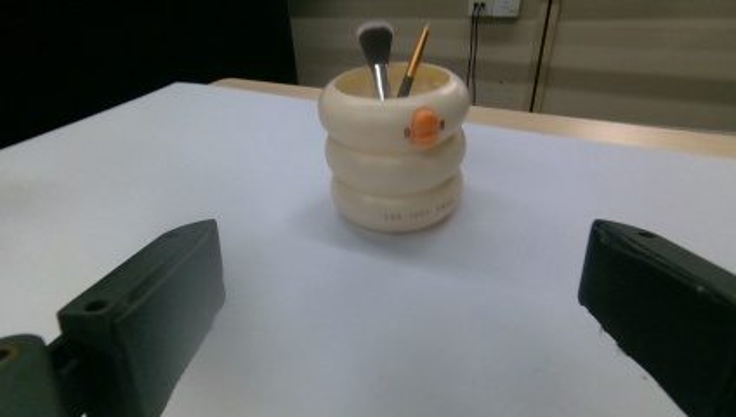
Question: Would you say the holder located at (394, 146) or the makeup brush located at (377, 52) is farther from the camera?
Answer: The makeup brush is farther.

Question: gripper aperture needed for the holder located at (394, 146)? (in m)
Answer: About 0.097 m, judging by the image.

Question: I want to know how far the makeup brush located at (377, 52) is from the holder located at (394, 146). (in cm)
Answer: 8.5 cm

